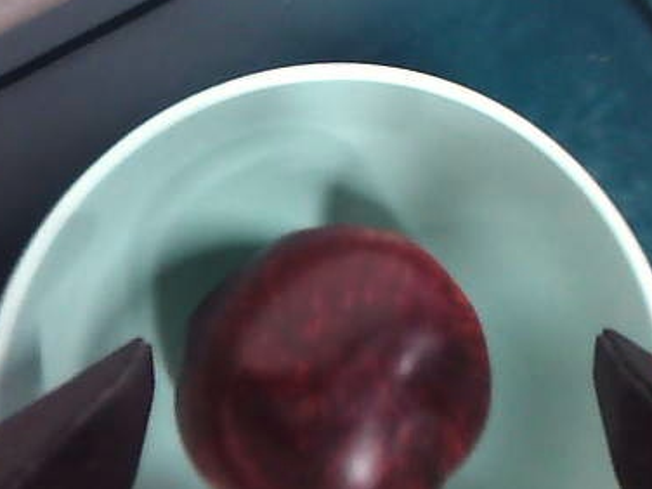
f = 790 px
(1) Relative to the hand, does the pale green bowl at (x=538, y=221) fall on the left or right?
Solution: Right for the pale green bowl at (x=538, y=221).
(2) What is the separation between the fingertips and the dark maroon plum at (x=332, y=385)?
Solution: My estimate: 0.017 meters.
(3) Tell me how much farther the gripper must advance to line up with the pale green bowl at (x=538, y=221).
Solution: That'd be 0.045 meters.
